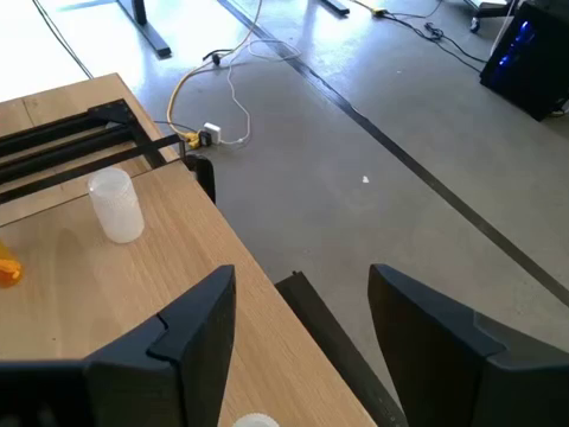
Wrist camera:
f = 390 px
### Compute the depth of pixel (37, 81) in camera coordinates.
The depth of pixel (37, 81) is 196cm.

### Compare pixel (384, 261) with pixel (68, 239): which one is closer to the camera?
Checking pixel (384, 261) against pixel (68, 239), the one with less depth is pixel (68, 239).

### Which one is farther, camera-wise: pixel (260, 252) or pixel (448, 91)?
Ranking pixel (260, 252) and pixel (448, 91) by depth, the farther comes out as pixel (448, 91).

